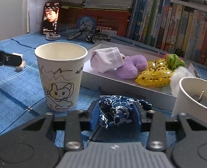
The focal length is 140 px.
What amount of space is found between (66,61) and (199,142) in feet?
0.51

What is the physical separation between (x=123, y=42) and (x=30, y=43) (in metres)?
0.37

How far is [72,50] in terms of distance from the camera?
220 mm

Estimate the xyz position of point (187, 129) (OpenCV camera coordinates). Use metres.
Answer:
(0.045, 0.026, 0.065)

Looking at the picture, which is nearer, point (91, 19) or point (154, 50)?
point (154, 50)

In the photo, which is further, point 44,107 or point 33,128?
point 44,107

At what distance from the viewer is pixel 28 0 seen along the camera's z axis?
0.48m

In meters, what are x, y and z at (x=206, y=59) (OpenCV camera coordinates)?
(0.439, -0.097, 0.485)

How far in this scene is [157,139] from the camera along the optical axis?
63mm

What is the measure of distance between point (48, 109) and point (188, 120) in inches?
7.72

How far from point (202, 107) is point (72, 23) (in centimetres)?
66.8

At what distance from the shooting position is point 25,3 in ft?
1.56

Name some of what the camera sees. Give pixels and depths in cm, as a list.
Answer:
- plain cup [205,101]: 15.4 cm
- white tray [128,87]: 23.5 cm
- gold sequin heart [153,74]: 28.1 cm
- drawn-on paper cup [61,76]: 17.7 cm
- dark blue patterned cloth pouch [117,111]: 14.4 cm
- purple plush [132,69]: 30.0 cm

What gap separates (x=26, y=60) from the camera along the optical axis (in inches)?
13.53

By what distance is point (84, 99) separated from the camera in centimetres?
24.7

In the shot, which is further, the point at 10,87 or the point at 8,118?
the point at 10,87

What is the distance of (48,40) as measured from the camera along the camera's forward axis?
19.93 inches

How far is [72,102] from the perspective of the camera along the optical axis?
0.22 m
